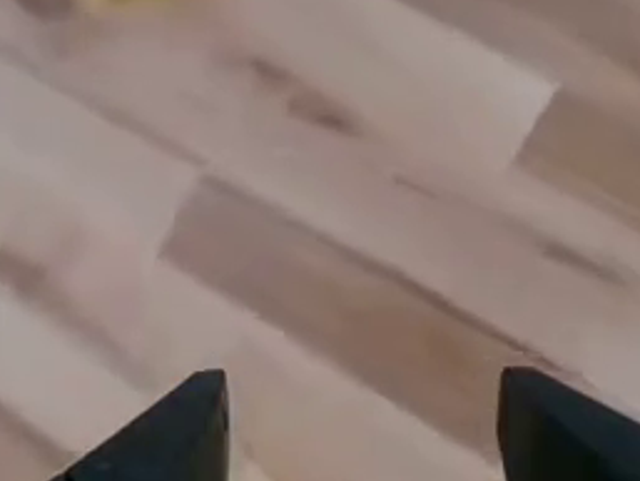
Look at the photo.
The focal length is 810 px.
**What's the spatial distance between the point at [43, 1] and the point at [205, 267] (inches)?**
5.1 in or so.

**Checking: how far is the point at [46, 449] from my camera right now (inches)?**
Somewhere near 12.9 in.

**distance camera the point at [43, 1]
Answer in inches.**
Roughly 13.1 in.

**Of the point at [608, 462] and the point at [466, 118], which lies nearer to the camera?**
The point at [608, 462], it seems.

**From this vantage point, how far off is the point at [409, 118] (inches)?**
The depth is 12.0 in.

